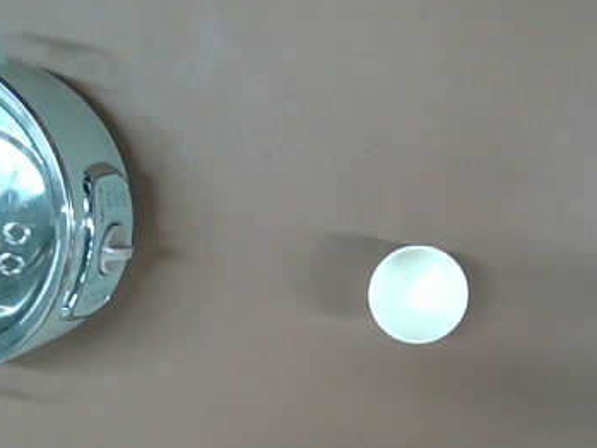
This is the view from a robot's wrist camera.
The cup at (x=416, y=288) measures 8 centimetres across.
